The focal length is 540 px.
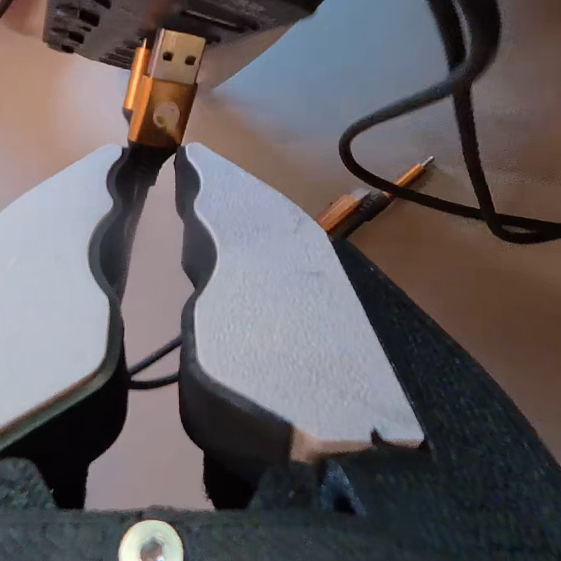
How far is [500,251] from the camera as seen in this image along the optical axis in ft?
0.874

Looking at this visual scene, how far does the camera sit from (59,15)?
12.1cm

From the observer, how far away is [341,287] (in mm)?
92

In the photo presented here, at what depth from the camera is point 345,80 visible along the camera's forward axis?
0.252 meters

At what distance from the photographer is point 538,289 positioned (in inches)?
10.60

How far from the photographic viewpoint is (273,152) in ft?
0.850

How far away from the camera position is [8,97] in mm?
254
